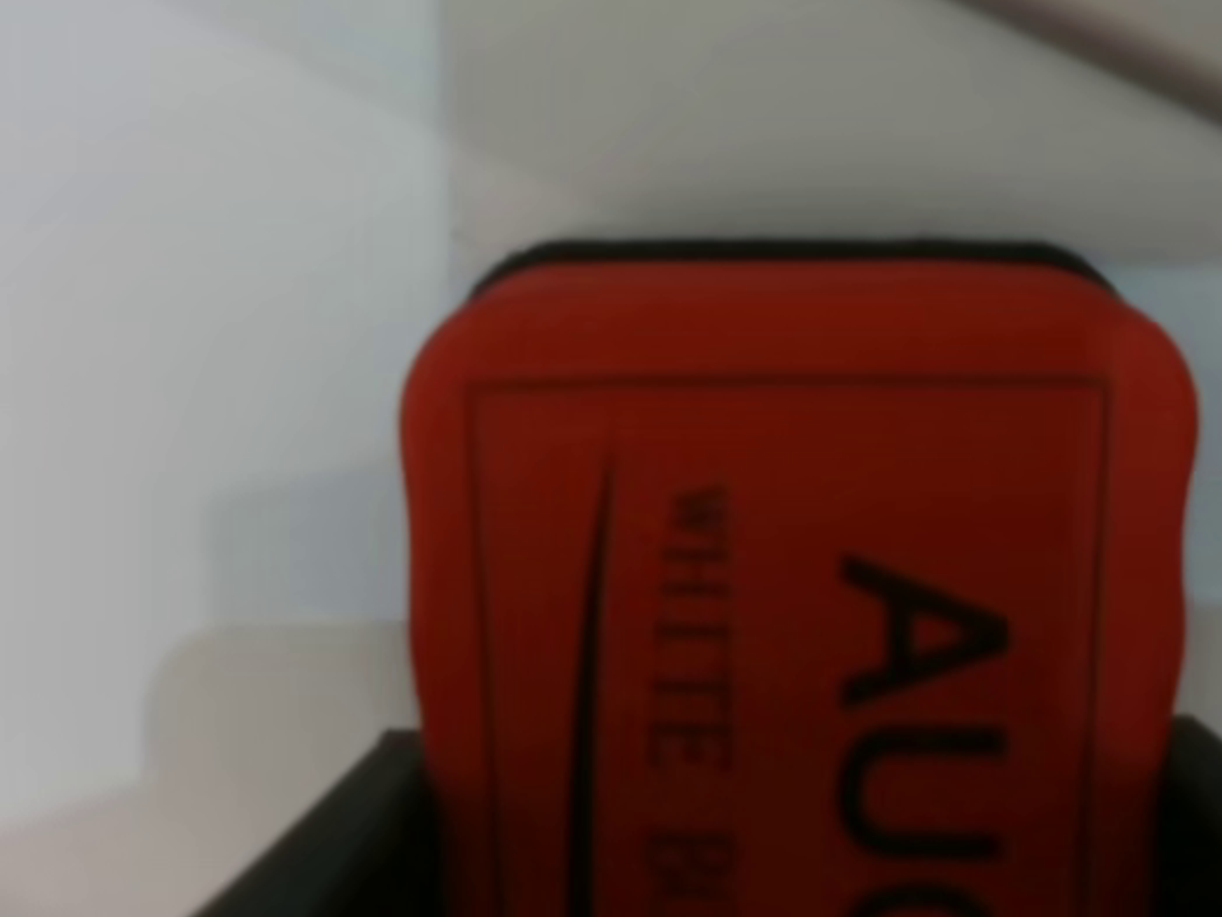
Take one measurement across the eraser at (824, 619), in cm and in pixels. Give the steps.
Physical size ≈ 5.8 cm
Endpoints: (411, 619), (1183, 619)
Apparent size = 1183 − 411 = 772 px
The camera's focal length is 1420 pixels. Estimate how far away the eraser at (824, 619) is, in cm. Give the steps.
Distance from the camera = focal length × physical size / apparent size = 1420 × 5.8 / 772 = 10.7 cm
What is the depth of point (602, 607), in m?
0.11
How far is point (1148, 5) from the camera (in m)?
0.11
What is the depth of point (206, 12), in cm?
10.8
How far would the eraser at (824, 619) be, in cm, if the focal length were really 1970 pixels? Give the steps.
Distance from the camera = focal length × physical size / apparent size = 1970 × 5.8 / 772 = 14.8 cm
